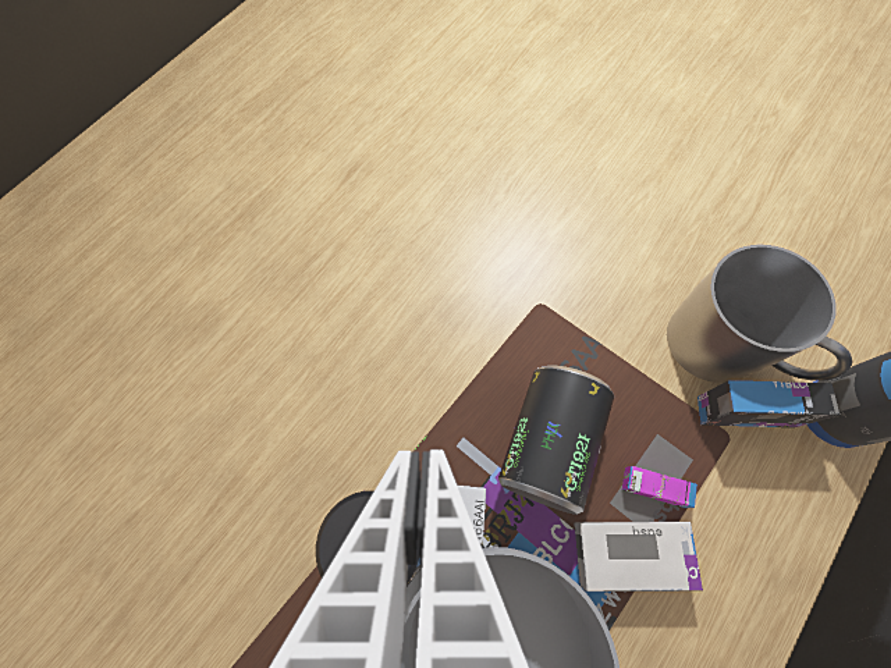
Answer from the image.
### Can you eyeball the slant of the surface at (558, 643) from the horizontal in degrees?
0°.

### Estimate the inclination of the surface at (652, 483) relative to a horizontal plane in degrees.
0°.

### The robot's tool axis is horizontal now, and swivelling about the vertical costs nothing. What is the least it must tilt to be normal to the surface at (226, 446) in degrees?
90°.

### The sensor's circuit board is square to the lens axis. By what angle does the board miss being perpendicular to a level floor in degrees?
69°.

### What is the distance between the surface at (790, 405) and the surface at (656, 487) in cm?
12.8 cm.

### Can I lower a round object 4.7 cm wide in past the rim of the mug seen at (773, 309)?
Yes.

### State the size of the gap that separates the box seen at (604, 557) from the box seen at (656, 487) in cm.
1.3 cm.

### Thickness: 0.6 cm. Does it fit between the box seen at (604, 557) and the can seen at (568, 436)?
Yes.

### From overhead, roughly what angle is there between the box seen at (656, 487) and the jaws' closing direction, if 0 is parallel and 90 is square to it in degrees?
17°.

